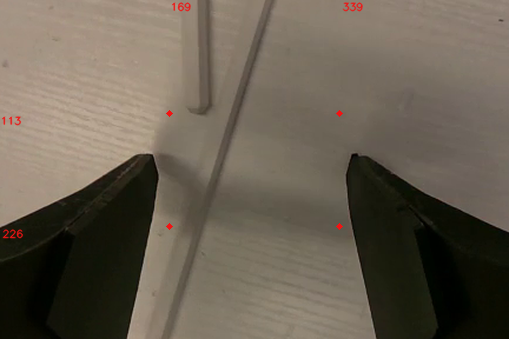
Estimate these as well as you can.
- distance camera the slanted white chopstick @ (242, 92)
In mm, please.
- 146 mm
